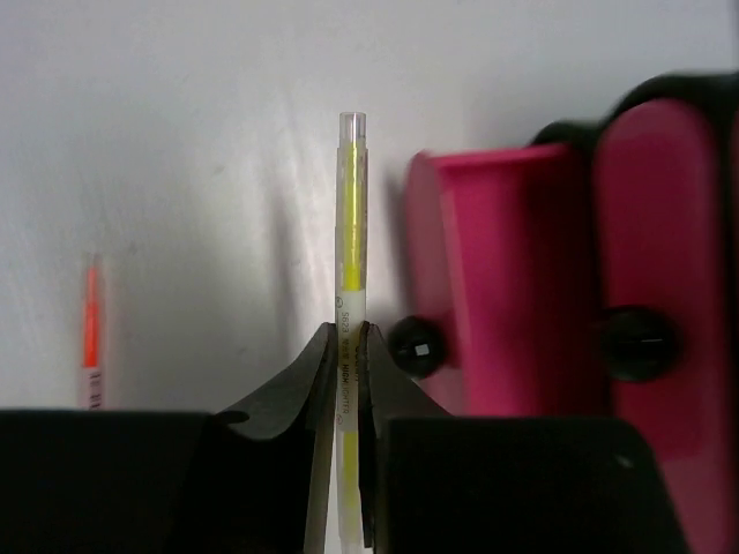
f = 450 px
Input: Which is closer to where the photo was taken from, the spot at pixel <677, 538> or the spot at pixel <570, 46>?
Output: The spot at pixel <677, 538>.
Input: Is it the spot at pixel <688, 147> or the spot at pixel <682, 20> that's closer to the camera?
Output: The spot at pixel <688, 147>.
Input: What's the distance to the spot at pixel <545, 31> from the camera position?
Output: 0.253 m.
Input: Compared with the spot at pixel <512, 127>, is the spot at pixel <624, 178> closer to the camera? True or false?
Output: True.
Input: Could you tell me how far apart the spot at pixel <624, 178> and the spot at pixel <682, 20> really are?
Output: 0.172 m.
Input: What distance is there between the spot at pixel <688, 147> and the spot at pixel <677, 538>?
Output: 0.169 m.
